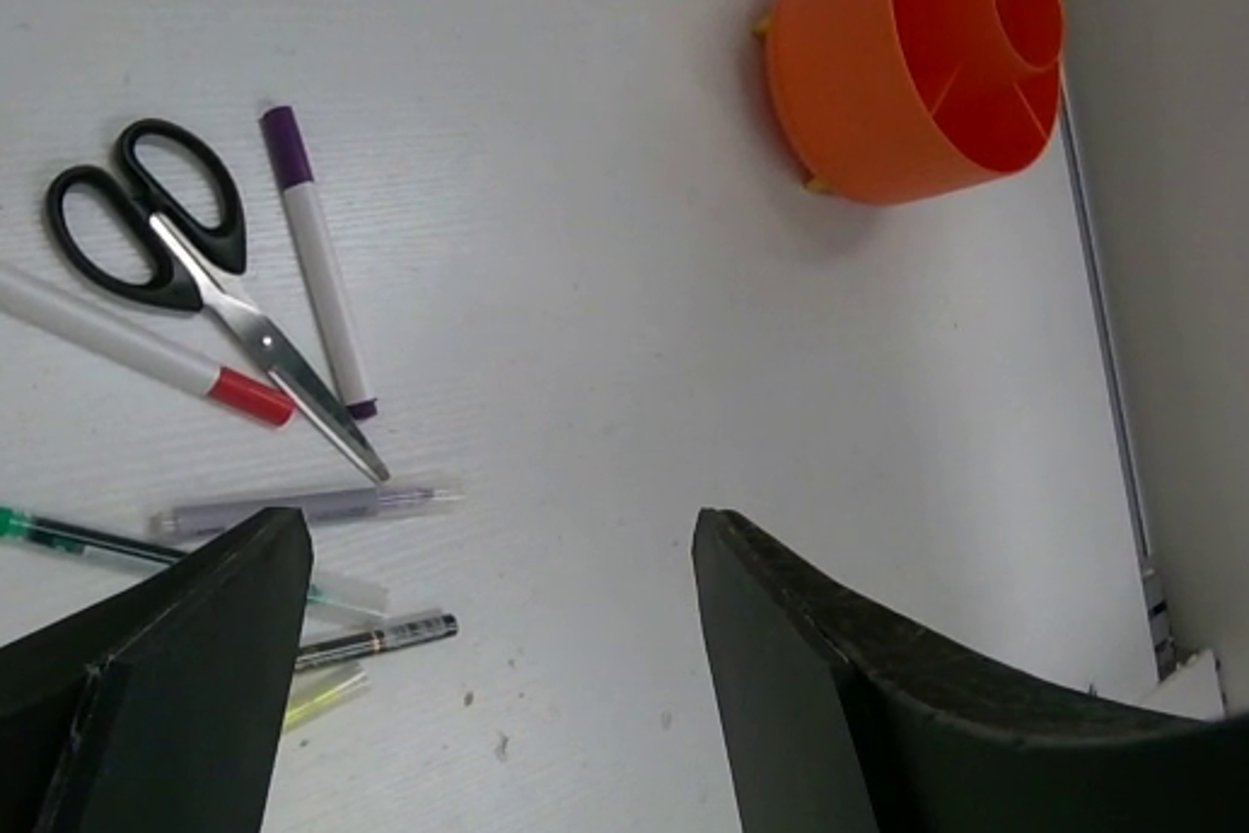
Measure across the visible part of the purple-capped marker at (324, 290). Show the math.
True size: about 12.2 cm
Endpoints: (274, 106), (360, 418)
Size in pixels = sqrt((360 - 274)^2 + (418 - 106)^2) = 324 px
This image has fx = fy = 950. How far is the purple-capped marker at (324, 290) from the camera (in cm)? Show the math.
Depth = focal length * true size / size in pixels = 950 * 12.2 / 324 = 35.8 cm
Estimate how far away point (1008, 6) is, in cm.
46.1
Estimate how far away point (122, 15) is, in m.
0.334
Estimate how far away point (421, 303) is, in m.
0.391
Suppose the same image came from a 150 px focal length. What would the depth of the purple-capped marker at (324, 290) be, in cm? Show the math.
Depth = focal length * true size / size in pixels = 150 * 12.2 / 324 = 5.6 cm
